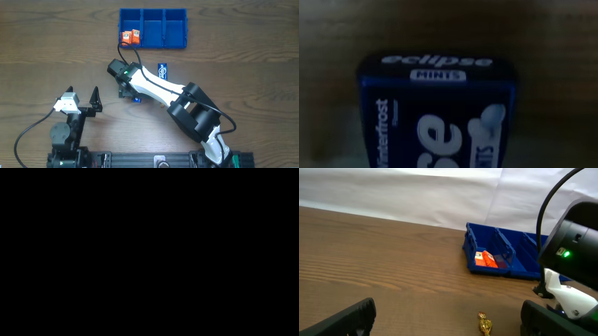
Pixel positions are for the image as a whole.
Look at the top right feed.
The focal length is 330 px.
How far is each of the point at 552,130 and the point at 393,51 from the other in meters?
0.054

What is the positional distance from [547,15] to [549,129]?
3.5 cm

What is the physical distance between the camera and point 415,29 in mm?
90

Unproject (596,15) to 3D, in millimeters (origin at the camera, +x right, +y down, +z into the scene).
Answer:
(41, -19, 90)

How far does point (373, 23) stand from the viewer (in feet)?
0.294

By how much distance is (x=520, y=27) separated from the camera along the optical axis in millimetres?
90

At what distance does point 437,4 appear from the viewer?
0.088m

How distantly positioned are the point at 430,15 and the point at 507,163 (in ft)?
0.175

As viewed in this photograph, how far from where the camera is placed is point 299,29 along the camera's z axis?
0.295 feet

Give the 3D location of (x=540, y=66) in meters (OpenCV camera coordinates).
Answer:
(0.026, -0.005, 0.095)

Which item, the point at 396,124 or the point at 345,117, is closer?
the point at 396,124

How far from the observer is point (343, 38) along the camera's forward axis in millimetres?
91

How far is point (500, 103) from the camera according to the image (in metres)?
0.075

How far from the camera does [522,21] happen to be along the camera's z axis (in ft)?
0.295

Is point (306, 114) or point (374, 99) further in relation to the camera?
point (306, 114)

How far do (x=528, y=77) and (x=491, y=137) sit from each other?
26mm

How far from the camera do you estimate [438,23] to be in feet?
0.294

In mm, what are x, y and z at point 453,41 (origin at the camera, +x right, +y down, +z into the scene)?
(1, -12, 92)

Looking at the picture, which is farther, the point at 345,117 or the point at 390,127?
the point at 345,117

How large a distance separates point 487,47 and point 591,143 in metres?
0.046
